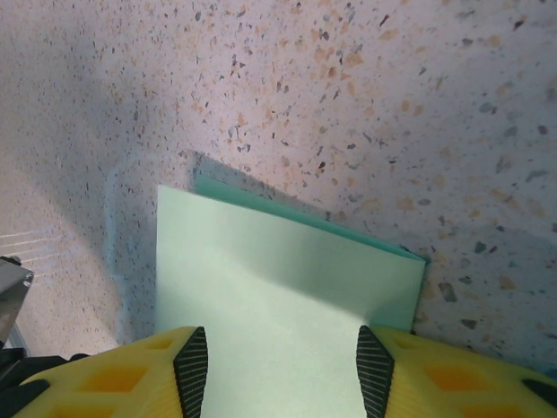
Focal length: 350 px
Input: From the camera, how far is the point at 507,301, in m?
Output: 0.071
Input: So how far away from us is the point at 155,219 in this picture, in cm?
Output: 16.9
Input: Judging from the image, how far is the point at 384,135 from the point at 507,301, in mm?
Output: 45
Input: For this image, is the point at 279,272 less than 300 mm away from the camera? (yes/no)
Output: Yes.
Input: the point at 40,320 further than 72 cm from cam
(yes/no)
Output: No.
